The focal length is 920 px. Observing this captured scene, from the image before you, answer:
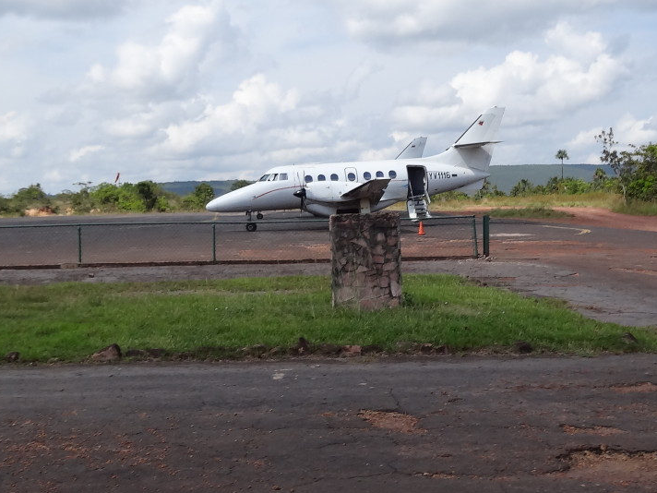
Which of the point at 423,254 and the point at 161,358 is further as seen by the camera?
the point at 423,254

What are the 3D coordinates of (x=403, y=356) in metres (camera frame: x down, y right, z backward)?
(1.16, 0.80, -10.02)

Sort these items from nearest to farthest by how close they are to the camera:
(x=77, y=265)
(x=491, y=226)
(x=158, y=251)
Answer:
(x=77, y=265)
(x=158, y=251)
(x=491, y=226)

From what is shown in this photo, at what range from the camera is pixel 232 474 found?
19.7 ft

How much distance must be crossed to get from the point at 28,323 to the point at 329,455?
6.76 metres

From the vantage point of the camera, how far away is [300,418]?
7.38 metres

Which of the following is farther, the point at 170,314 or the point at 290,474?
the point at 170,314

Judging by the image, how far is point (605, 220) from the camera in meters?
39.2

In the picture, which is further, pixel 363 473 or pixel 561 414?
pixel 561 414

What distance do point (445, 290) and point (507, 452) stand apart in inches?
312

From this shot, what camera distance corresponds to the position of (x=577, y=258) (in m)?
21.2

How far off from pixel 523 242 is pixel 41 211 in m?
51.7

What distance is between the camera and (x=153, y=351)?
1022 centimetres

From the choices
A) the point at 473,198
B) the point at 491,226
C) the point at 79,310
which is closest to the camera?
the point at 79,310

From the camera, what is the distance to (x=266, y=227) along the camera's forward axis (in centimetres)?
3565

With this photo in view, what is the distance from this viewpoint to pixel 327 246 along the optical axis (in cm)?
2513

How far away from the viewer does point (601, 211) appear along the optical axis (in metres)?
45.3

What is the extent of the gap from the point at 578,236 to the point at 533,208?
1901 cm

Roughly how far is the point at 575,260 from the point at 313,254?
6.15 m

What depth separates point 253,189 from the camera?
3574cm

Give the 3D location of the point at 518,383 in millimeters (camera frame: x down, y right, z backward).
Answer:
(1219, 1707, -8499)

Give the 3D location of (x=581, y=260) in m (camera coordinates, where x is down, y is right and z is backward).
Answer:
(0.30, 5.64, -20.73)

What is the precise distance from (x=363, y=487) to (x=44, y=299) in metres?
9.83
